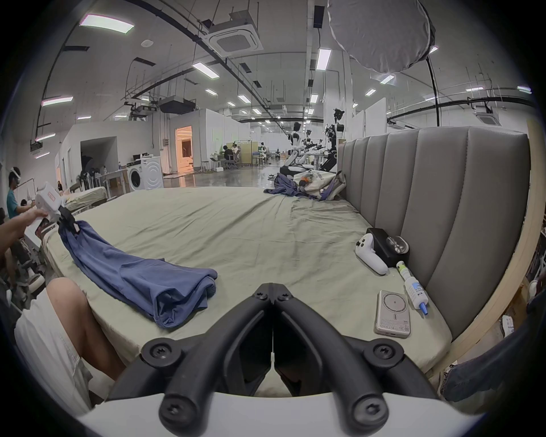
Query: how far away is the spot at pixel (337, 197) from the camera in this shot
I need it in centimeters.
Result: Around 86.4 centimeters
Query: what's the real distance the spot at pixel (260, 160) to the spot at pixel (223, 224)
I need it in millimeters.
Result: Around 6861 millimeters
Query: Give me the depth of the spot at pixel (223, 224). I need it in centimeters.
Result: Around 57.1 centimeters
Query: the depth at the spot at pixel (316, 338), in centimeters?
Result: Around 5.5 centimeters
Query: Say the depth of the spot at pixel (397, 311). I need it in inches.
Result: Around 7.8 inches
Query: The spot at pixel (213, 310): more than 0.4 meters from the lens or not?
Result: No
